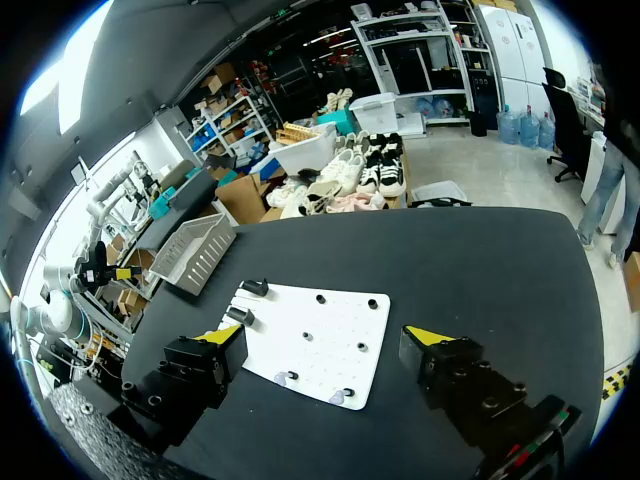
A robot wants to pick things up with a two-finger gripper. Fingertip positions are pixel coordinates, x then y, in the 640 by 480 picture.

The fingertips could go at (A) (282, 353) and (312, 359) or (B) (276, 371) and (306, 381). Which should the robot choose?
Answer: B

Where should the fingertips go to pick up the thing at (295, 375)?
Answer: [[272, 375], [309, 384]]

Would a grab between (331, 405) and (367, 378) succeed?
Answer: No

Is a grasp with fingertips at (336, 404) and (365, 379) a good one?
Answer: No

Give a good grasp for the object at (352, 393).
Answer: [[349, 404], [350, 380]]

